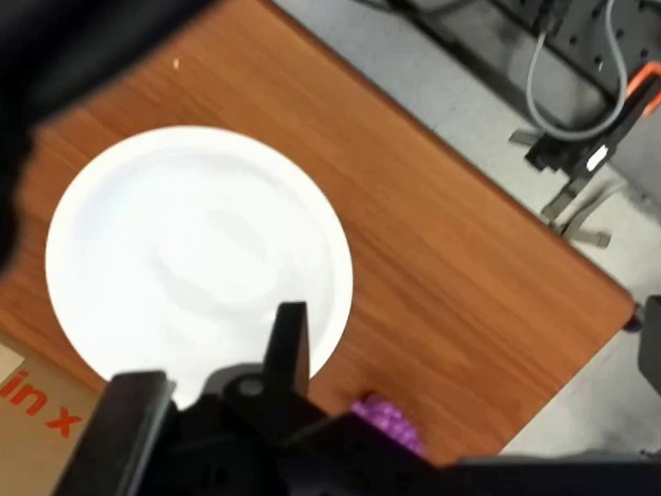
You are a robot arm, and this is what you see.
Depth of the surface at x=476, y=253 from the viewer, in cm? 48.1 cm
Depth reading at the surface at x=309, y=292, in cm? 47.9 cm
So how far away from us is the surface at x=274, y=217 in this picture, in cm? 47.8 cm
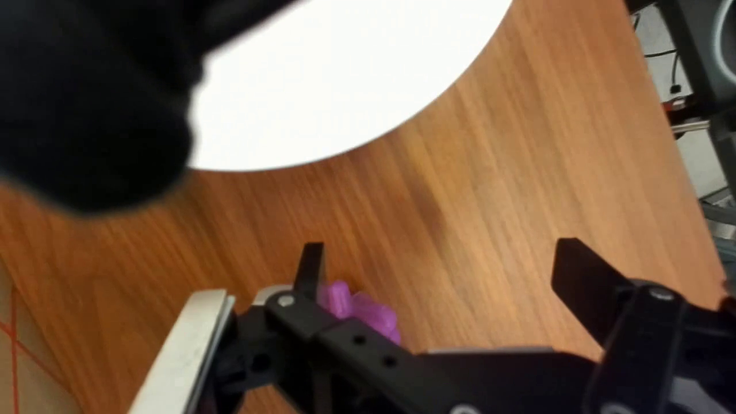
Depth of the surface at x=447, y=265 from the viewer, in cm? 22.3 cm
Depth reading at the surface at x=143, y=361, in cm? 20.8 cm
So how far away from us is the surface at x=413, y=247 in this picture, in cm? 22.0 cm
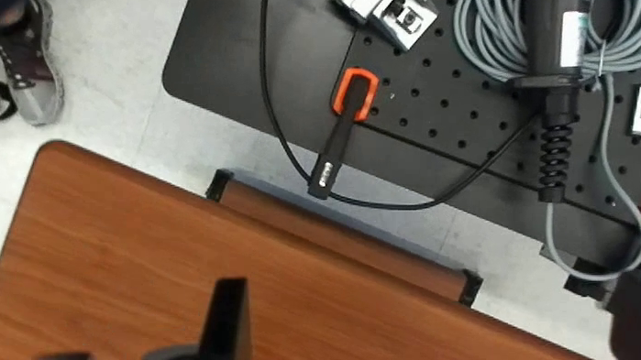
Depth of the surface at x=613, y=227 from the viewer, in cm? 57.5 cm
Depth reading at the surface at x=110, y=325, in cm? 55.4 cm
So how far away from us is the surface at x=172, y=152 in this picture, in cm? 161.1 cm
